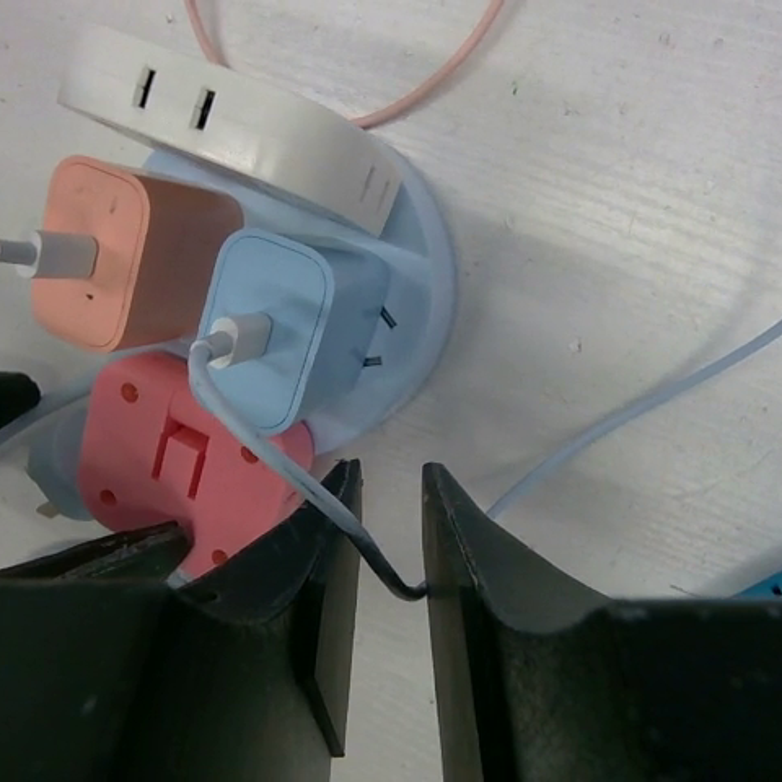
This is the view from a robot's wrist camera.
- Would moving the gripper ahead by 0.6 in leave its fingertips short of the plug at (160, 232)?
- yes
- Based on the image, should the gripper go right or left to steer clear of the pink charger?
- right
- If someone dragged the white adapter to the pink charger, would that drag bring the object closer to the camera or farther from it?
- farther
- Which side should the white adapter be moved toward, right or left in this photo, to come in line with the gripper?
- right
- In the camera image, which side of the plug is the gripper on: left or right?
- right
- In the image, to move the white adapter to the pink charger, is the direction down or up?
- down
